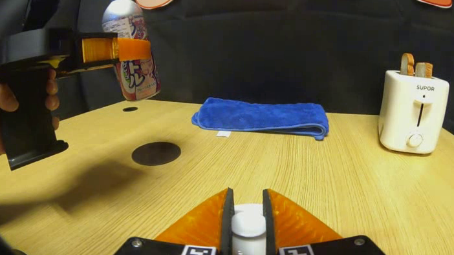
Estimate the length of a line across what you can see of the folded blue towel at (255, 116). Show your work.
Physical size: about 34.9 cm
Edge pixels: (196, 111), (328, 123)
Size in the image = sqrt((328 - 196)^2 + (123 - 111)^2) = 133 px
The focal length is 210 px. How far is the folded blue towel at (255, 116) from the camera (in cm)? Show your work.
Distance from the camera = focal length * physical size / size in the image = 210 * 34.9 / 133 = 55.1 cm
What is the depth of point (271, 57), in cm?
56.2
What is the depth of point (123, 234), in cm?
15.9
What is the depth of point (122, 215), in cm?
19.0
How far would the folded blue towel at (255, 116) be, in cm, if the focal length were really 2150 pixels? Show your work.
Distance from the camera = focal length * physical size / size in the image = 2150 * 34.9 / 133 = 564.2 cm
